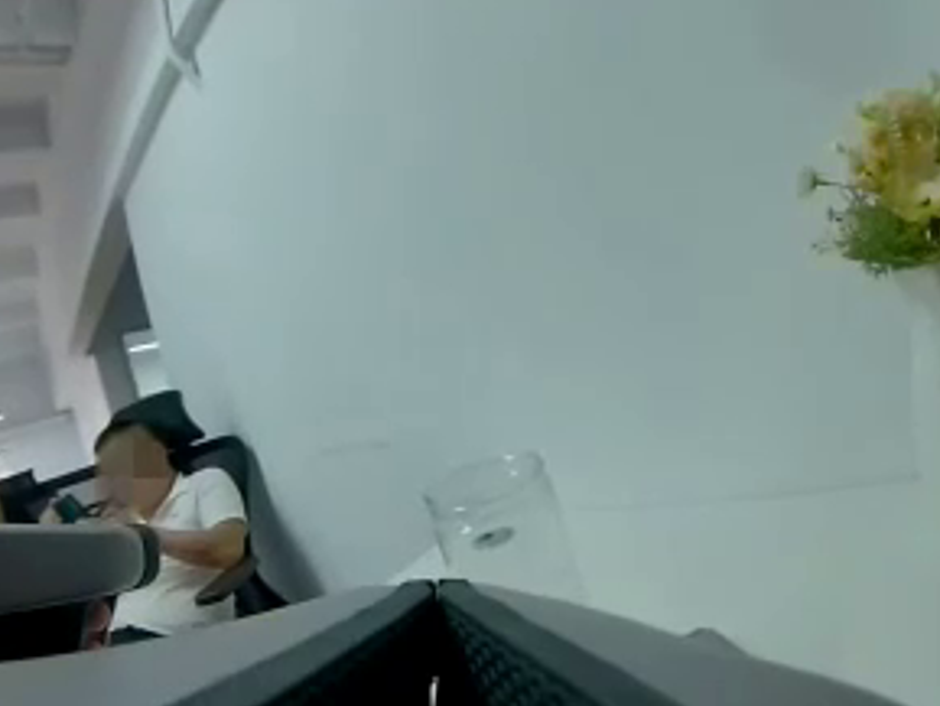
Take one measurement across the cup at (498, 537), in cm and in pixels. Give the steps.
Actual size: about 6.6 cm
Opposite edges: (441, 551), (562, 523)
Apparent size = sqrt((562 - 441)^2 + (551 - 523)^2) = 124 px
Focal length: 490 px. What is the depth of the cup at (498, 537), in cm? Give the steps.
Depth = focal length * actual size / apparent size = 490 * 6.6 / 124 = 26.1 cm
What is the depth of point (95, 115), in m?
1.910
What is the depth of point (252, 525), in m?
1.574
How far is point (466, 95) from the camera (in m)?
0.683
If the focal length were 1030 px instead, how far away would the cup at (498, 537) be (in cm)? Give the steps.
Depth = focal length * actual size / apparent size = 1030 * 6.6 / 124 = 54.8 cm
